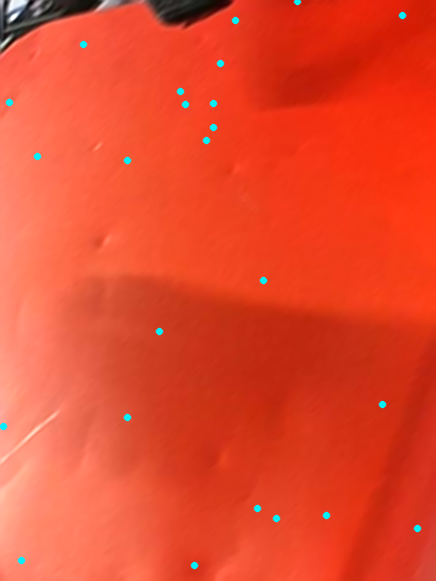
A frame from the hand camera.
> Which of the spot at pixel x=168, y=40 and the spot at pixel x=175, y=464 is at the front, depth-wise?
The spot at pixel x=175, y=464
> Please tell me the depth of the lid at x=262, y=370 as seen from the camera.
About 3.6 inches
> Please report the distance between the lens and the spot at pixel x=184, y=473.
About 3.3 inches
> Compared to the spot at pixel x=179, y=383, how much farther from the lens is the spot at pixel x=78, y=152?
About 2.1 inches
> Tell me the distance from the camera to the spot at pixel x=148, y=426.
About 3.6 inches
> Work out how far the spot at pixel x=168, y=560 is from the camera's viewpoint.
About 3.1 inches
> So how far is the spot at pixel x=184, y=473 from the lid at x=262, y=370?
About 0.7 inches
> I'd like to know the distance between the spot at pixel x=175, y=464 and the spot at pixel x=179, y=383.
About 0.5 inches
